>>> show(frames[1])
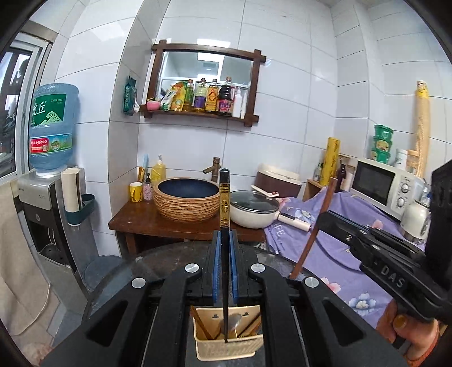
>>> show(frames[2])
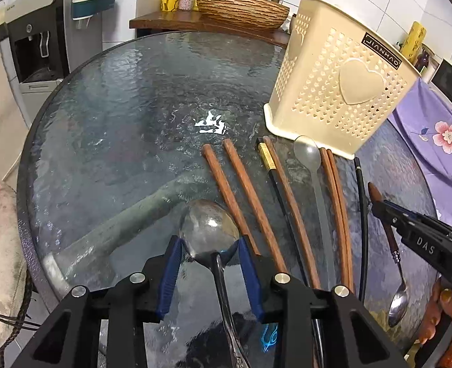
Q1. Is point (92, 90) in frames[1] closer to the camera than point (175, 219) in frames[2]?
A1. nope

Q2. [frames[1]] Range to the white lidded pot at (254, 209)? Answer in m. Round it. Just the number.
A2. 0.81

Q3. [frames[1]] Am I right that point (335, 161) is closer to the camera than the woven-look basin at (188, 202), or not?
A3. nope

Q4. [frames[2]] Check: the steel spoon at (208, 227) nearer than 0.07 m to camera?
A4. nope

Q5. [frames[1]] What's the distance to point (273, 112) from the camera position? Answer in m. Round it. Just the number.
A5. 1.10

